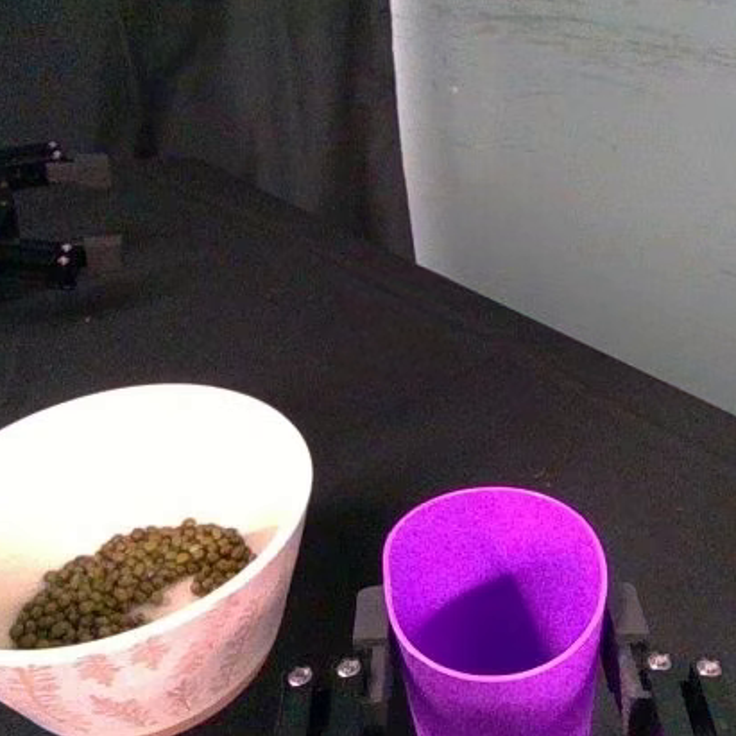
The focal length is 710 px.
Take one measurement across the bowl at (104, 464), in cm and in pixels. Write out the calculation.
True span ≈ 12.8 cm
Edge pixels: (7, 705), (208, 387)
Apparent span = √((208 - 7)² + (705 - 387)²) = 376 px
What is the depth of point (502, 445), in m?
0.393
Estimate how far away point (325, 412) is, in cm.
41.9
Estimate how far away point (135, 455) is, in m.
0.295
